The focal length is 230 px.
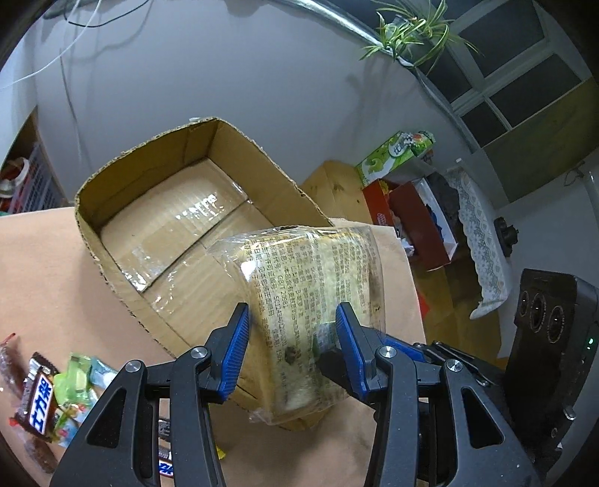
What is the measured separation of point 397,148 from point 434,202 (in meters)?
0.250

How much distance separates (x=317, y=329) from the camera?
0.372 ft

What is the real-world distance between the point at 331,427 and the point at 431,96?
813mm

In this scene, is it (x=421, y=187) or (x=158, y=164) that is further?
(x=421, y=187)

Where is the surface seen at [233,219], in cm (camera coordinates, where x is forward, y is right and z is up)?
(23.1, -6.4, 3.1)

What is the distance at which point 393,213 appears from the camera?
2.362ft

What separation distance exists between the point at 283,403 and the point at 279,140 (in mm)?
677

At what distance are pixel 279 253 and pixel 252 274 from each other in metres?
0.016

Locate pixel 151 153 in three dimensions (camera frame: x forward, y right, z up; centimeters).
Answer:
(16.0, -12.6, 8.4)

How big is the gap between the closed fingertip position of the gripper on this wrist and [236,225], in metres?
0.131

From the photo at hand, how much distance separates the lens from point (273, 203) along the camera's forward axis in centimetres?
23.5

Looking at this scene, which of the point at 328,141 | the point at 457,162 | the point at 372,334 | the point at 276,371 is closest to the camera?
the point at 372,334

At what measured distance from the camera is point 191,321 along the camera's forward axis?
0.580 ft

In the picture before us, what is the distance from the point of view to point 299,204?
0.220 m

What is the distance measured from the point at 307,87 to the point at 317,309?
1.826ft

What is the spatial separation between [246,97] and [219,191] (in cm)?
38.9

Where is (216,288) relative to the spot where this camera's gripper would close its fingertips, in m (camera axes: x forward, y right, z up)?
(0.069, -0.071, -0.001)

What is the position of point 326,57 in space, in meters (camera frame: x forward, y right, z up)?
(0.381, 0.069, 0.432)

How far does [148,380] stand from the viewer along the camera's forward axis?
5.9 cm

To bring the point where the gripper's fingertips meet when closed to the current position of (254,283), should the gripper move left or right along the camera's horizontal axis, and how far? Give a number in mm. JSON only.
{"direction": "left", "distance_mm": 18}

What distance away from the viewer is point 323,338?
116 millimetres

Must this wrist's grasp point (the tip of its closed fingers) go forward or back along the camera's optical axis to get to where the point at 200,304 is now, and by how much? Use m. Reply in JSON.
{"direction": "forward", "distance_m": 0.056}

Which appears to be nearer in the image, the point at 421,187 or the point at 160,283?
the point at 160,283

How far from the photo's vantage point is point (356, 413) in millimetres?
226

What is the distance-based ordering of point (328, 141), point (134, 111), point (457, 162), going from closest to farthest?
point (134, 111)
point (328, 141)
point (457, 162)

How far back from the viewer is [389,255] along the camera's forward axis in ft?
1.139

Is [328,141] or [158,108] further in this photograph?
[328,141]
